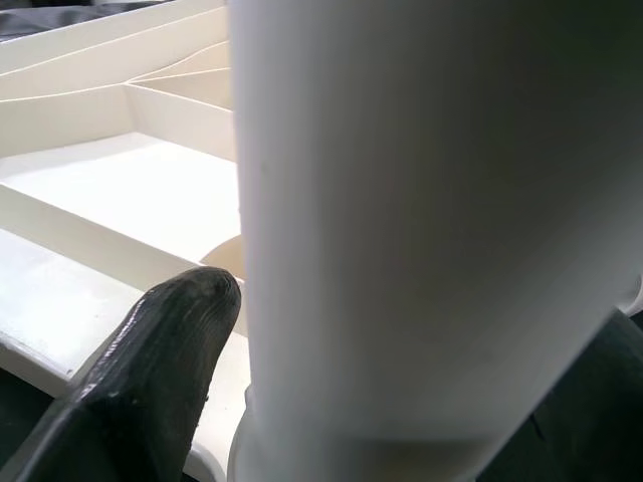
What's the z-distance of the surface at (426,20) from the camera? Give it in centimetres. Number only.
4.3
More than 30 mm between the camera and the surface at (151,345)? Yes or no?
Yes.
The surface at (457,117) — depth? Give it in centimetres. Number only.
4.7
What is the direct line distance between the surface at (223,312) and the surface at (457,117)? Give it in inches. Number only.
2.3
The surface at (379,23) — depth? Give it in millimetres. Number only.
44
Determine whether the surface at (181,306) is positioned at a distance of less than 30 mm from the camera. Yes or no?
No.
